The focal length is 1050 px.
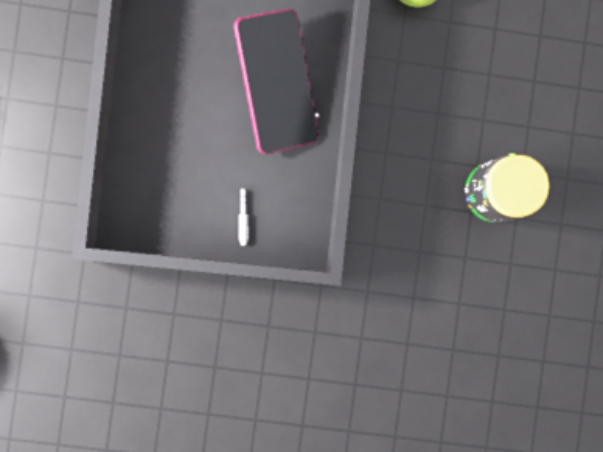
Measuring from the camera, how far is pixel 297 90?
4.038 feet

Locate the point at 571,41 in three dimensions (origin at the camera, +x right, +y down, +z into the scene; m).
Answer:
(0.331, -0.227, 1.275)

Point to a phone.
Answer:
[277,79]

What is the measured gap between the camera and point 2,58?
1247mm

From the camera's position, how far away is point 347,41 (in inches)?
49.65

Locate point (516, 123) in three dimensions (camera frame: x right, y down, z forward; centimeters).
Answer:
(26.3, -12.5, 127.0)

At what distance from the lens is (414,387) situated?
1.258 meters

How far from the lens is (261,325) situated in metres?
1.252

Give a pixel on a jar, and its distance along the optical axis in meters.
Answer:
(507,188), 1.145 meters

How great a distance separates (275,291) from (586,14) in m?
0.510

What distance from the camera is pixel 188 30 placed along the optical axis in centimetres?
125.4

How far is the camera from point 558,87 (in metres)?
1.274

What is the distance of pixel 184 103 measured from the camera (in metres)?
1.252
